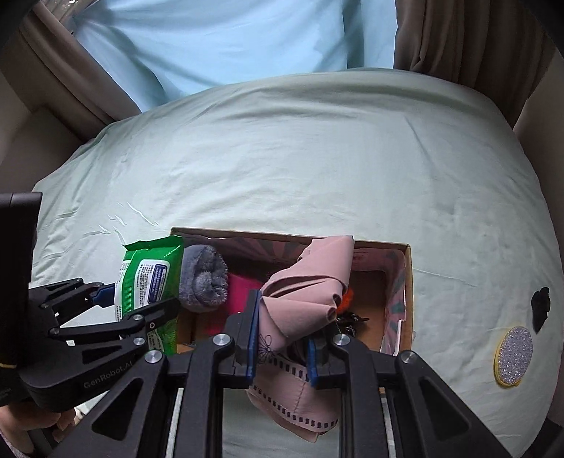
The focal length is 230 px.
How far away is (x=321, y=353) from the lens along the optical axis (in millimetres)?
74

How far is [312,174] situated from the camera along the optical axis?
1.330 ft

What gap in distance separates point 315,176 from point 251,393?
36.6cm

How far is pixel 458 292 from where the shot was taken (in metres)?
0.263

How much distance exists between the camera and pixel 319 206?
375 millimetres

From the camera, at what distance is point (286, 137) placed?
460 millimetres

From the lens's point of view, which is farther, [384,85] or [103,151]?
[103,151]

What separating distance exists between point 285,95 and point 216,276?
0.459 meters

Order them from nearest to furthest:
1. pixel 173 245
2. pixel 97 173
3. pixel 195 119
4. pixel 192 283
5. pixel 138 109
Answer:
pixel 173 245
pixel 192 283
pixel 195 119
pixel 97 173
pixel 138 109

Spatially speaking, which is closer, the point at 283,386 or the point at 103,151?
the point at 283,386

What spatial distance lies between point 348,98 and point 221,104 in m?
0.338

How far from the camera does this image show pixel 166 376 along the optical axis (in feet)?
0.194

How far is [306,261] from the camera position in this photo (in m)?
0.111

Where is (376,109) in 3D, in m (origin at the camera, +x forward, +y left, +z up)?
(0.443, -0.224, 0.285)

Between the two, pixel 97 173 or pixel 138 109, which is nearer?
pixel 97 173

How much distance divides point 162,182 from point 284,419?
541 mm

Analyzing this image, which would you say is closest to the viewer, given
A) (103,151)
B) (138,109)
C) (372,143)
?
(372,143)

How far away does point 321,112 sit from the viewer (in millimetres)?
467

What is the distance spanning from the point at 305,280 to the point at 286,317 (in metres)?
0.022

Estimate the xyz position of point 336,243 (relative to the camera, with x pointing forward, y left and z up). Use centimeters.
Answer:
(11.6, -2.9, -0.8)

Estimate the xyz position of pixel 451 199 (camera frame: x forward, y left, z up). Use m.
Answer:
(0.325, -0.313, 0.058)

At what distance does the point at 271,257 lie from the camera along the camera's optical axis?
1.032 ft

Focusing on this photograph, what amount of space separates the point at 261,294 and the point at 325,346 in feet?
0.135
